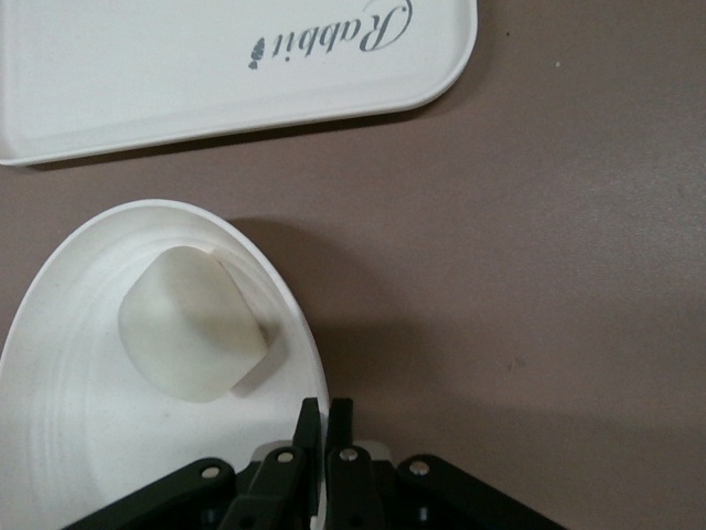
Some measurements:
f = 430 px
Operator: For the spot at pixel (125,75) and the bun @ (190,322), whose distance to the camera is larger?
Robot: The spot at pixel (125,75).
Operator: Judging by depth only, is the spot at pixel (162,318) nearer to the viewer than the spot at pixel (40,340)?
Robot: Yes.
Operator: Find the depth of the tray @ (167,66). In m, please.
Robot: Approximately 0.235 meters.
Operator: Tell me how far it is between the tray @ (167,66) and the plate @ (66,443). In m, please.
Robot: Approximately 0.214 meters.
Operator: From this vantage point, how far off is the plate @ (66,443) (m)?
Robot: Approximately 0.231 meters.
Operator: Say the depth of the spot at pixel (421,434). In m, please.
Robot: Approximately 0.195 meters.
